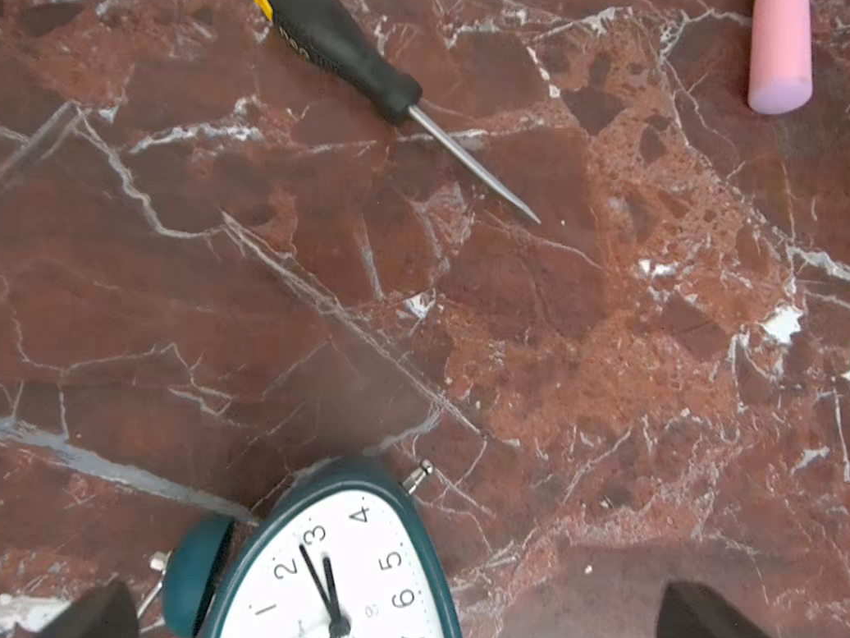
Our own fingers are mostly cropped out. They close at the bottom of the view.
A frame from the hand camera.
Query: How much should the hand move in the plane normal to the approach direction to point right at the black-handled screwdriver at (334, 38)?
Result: 3 cm left and 8 cm up
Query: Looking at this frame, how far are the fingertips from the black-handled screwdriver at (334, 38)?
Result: 21 cm
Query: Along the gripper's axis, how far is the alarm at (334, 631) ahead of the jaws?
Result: 4 cm
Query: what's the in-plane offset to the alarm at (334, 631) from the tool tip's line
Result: 2 cm left and 7 cm down
